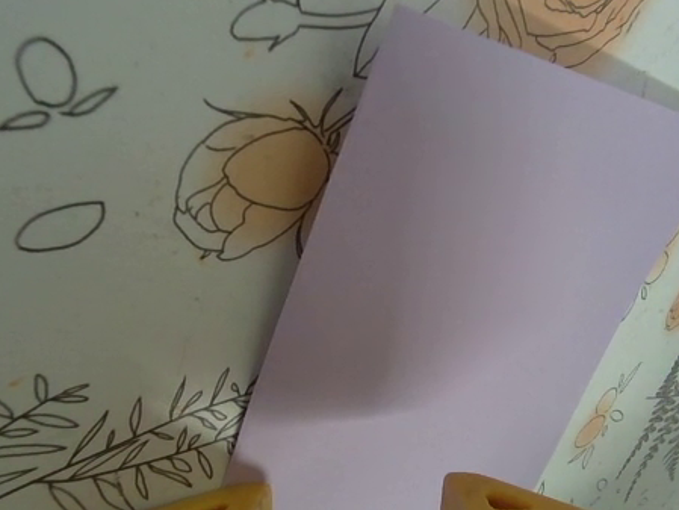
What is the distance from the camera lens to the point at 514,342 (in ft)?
0.367

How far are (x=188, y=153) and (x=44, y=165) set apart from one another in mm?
13

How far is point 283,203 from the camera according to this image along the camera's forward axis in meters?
0.070

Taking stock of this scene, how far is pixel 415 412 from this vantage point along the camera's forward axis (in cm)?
10.3

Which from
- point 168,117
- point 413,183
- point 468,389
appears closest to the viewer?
point 168,117

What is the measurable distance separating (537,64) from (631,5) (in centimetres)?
2.3

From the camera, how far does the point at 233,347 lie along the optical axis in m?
0.075

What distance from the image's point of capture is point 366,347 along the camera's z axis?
8.8 centimetres

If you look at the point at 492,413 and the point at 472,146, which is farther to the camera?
the point at 492,413

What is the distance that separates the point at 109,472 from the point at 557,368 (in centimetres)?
9.4

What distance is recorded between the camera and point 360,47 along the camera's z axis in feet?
0.220

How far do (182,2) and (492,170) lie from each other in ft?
0.162

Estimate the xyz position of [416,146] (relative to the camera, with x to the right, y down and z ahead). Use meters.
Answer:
(0.010, -0.014, 0.077)

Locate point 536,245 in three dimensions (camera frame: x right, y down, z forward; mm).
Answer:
(33, -1, 101)

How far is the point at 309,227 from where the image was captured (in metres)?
0.074

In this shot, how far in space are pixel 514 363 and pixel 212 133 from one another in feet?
0.261

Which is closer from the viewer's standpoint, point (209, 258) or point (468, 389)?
point (209, 258)

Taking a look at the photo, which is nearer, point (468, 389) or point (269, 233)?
point (269, 233)

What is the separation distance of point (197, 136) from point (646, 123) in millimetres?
81

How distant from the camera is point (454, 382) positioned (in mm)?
106

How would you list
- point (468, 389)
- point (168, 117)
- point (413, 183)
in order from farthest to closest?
point (468, 389)
point (413, 183)
point (168, 117)

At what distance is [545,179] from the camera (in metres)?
0.094

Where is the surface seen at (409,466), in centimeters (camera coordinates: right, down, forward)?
(1.3, 4.0, 11.0)
